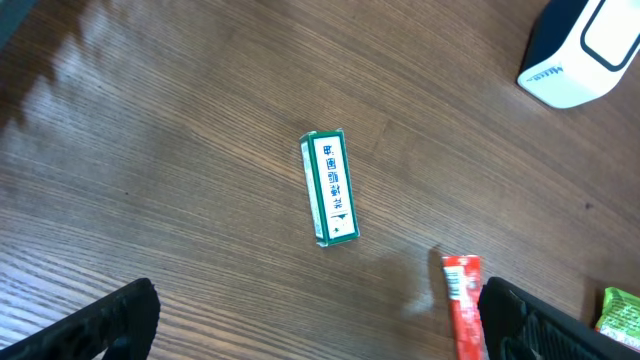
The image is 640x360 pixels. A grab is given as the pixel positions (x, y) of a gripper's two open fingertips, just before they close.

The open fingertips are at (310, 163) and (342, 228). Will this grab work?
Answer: No

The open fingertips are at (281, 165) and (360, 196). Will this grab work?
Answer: Yes

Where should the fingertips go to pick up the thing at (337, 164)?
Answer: [[295, 192], [352, 182]]

